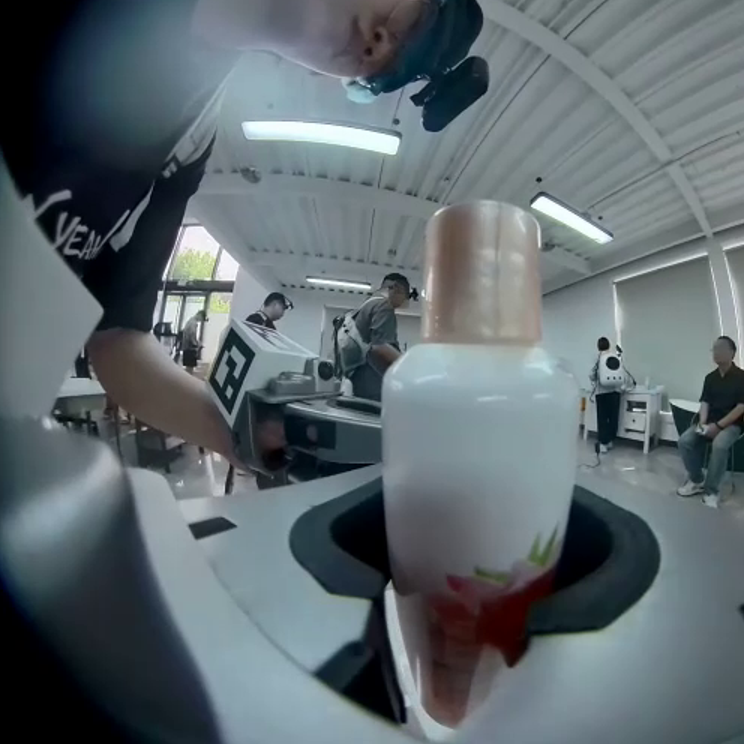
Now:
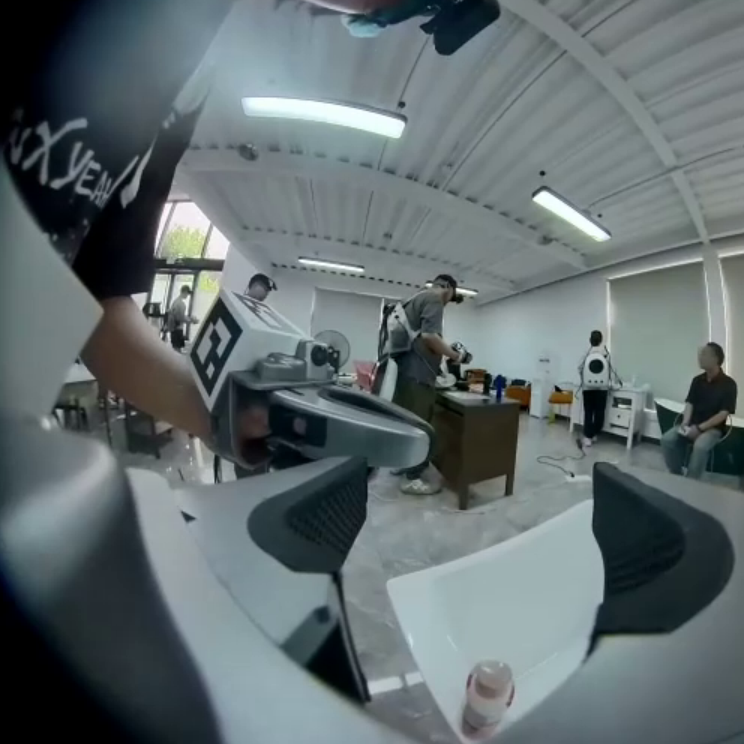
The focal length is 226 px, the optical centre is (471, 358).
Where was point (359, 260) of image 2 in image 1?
[365, 277]
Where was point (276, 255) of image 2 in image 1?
[285, 275]
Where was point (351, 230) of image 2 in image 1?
[356, 248]
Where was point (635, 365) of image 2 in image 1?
[647, 366]
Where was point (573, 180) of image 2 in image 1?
[570, 184]
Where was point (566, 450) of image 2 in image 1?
[581, 459]
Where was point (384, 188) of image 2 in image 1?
[385, 205]
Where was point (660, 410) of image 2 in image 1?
[676, 411]
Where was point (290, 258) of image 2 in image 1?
[298, 278]
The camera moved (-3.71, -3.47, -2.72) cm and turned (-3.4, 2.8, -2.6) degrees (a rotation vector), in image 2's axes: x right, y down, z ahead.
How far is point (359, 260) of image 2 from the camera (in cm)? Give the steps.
In image 1: (365, 277)
Lens distortion: too large to triangulate
Depth ≈ 404.8 cm
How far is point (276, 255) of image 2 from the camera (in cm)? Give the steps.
In image 1: (285, 275)
Lens distortion: too large to triangulate
Depth ≈ 392.0 cm
